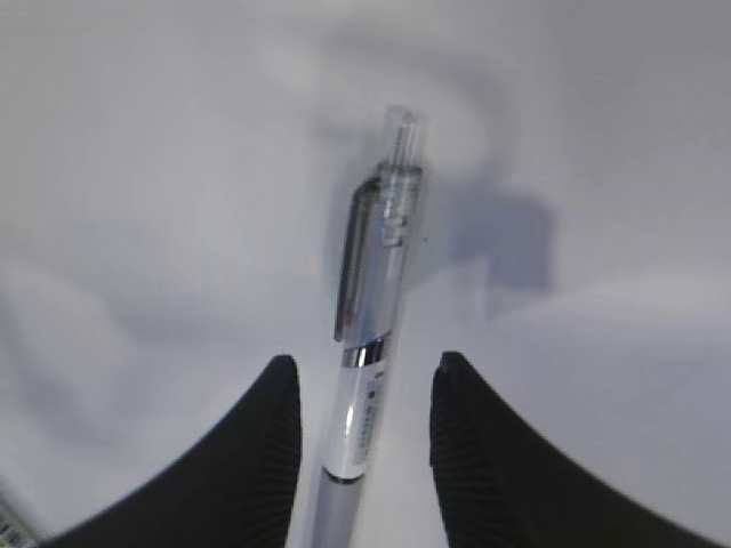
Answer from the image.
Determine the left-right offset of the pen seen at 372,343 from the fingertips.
0.3cm right.
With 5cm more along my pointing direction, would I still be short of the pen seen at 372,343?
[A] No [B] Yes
A
